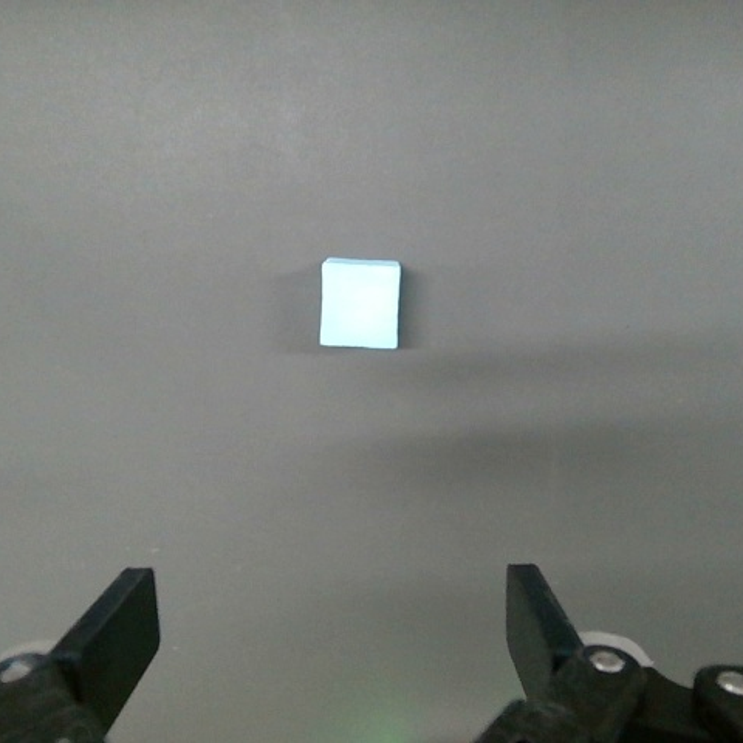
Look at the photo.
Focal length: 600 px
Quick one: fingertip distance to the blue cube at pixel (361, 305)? Roughly 12.1 in.
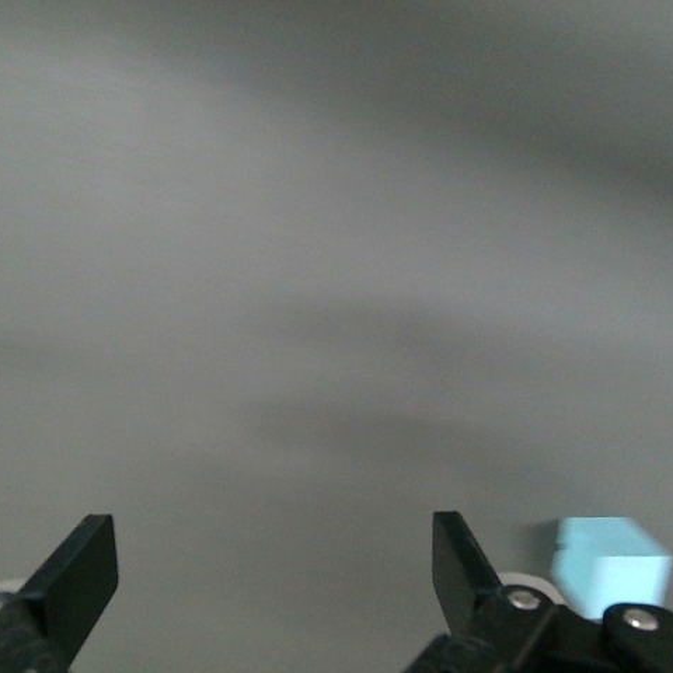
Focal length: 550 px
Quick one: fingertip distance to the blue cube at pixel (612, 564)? Roughly 15.8 in.
